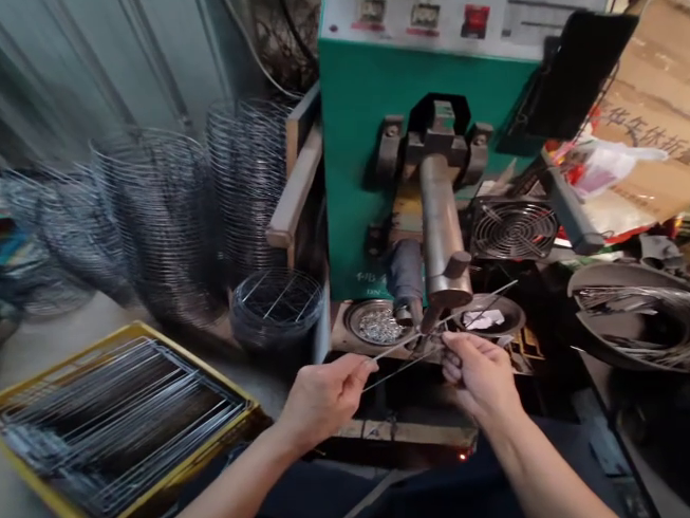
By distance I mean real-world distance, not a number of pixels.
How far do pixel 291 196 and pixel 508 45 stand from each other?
359 millimetres

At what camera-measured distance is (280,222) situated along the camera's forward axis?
422 mm

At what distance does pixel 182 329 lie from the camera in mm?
1187

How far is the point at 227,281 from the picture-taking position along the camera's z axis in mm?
1086

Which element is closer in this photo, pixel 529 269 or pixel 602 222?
pixel 602 222

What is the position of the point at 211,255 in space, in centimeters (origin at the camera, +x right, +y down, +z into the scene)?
(-37.7, -1.1, 99.5)

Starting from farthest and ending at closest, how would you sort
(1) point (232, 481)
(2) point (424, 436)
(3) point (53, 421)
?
(3) point (53, 421) > (2) point (424, 436) > (1) point (232, 481)

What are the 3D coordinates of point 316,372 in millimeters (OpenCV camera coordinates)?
(-27, 141, 304)

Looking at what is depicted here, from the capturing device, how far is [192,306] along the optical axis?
3.479ft

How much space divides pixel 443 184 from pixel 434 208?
6.7 cm

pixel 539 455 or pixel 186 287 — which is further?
pixel 186 287

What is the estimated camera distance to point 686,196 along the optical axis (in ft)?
2.827

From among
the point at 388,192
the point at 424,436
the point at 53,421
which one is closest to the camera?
the point at 388,192

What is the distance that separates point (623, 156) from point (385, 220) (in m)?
0.443

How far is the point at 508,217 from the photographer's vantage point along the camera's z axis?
1.900ft

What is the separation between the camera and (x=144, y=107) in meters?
1.209

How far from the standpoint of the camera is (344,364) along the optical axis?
322 mm

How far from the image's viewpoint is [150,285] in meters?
0.984

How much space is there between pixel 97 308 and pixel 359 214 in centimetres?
108.3

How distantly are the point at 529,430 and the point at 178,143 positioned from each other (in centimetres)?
92.7

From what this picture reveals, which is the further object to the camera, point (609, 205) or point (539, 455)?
point (609, 205)

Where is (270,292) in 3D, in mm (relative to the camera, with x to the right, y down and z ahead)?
(-181, 111, 839)

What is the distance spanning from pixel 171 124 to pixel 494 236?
1194 millimetres
